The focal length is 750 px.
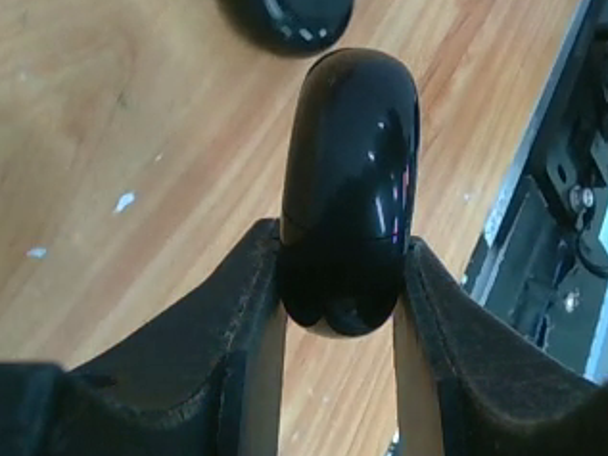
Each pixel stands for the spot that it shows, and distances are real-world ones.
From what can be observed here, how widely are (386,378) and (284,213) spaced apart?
6.78 inches

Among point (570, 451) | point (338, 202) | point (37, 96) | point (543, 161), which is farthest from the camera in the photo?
point (543, 161)

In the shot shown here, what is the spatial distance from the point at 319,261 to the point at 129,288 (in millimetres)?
97

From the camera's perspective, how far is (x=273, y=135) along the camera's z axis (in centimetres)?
23.2

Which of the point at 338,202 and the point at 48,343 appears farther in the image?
the point at 48,343

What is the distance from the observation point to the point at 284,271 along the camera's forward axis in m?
0.114

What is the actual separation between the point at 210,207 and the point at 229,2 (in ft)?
0.198

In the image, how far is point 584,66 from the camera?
38.6 centimetres

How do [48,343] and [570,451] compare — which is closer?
[570,451]

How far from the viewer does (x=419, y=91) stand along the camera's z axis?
29.1 centimetres

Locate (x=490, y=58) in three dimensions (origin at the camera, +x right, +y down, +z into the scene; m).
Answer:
(0.085, -0.077, 0.332)

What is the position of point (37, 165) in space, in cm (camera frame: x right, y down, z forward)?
(-6.2, -1.5, 17.7)

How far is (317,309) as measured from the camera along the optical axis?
0.377ft

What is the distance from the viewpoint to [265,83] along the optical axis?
0.230 meters

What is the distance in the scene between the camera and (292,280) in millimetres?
113

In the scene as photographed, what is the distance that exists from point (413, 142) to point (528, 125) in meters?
0.260

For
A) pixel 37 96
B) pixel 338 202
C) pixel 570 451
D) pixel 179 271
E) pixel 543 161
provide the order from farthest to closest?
pixel 543 161, pixel 179 271, pixel 37 96, pixel 338 202, pixel 570 451

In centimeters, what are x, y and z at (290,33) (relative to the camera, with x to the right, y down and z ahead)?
(-0.4, -5.7, 21.4)

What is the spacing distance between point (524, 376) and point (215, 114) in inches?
6.06

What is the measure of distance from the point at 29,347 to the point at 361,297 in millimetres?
96

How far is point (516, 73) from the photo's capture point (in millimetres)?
350

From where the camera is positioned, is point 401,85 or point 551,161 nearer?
point 401,85

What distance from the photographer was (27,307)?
0.578ft
